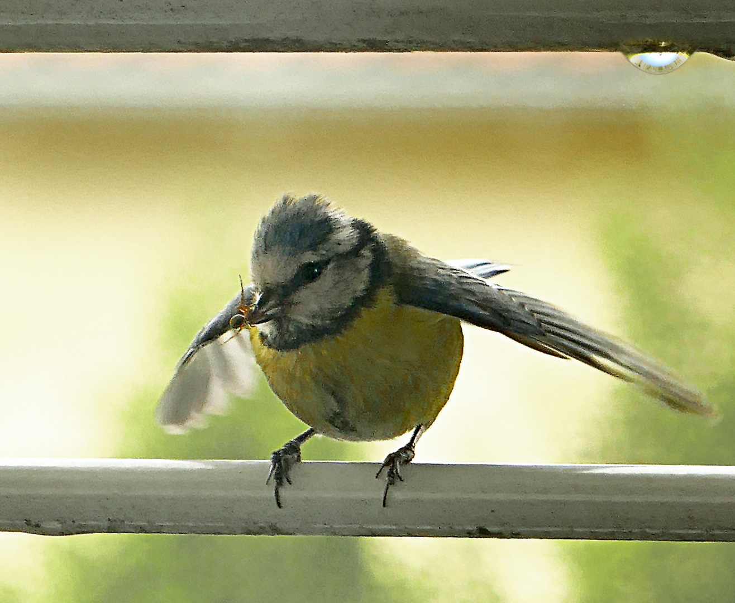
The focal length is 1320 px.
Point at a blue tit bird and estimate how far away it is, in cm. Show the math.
Pixel: (372, 335)
Opposite edges: (196, 335), (712, 406)
Size in the image = sqrt((712 - 196)**2 + (406 - 335)**2) = 521 px
True size ~ 12.0 cm
Depth = focal length * true size / size in the image = 1320 * 12.0 / 521 = 30.4 cm
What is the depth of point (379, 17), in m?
0.218
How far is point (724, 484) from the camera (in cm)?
25.5
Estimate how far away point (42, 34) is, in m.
0.222
